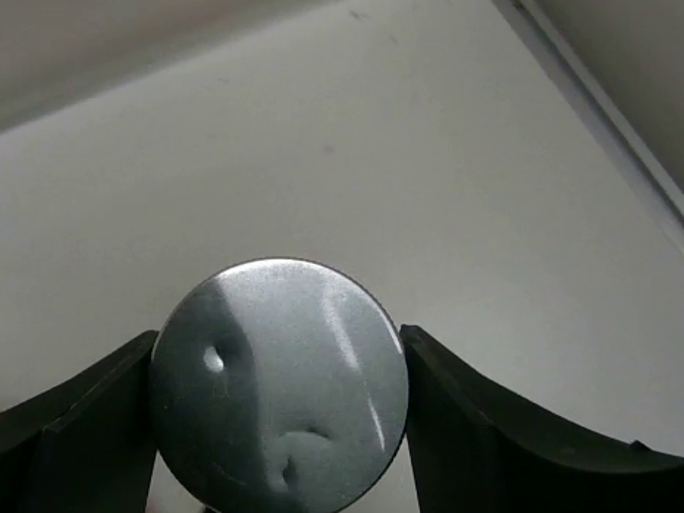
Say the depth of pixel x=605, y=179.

About 436 mm.

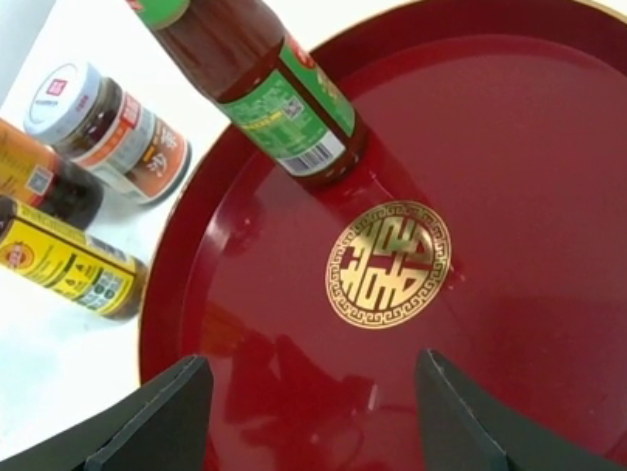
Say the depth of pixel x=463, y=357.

About 260 mm.

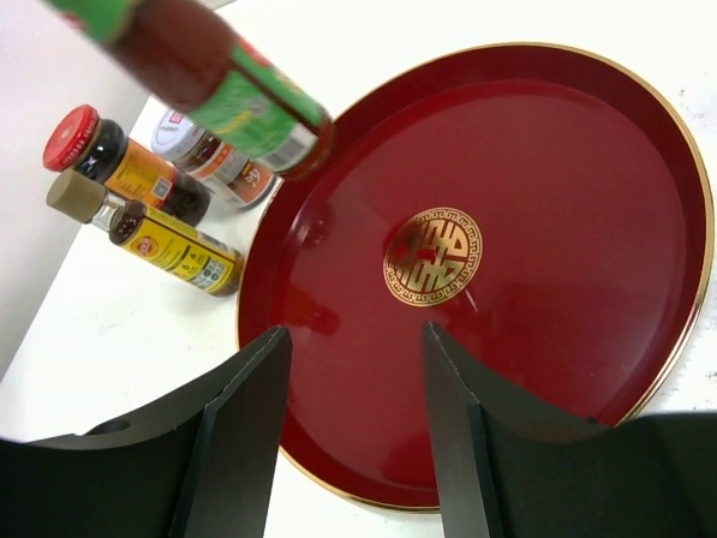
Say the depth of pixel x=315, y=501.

About 287 mm.

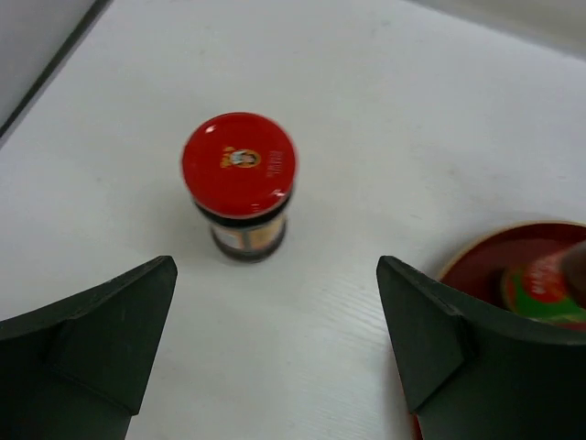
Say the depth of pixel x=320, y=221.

About 336 mm.

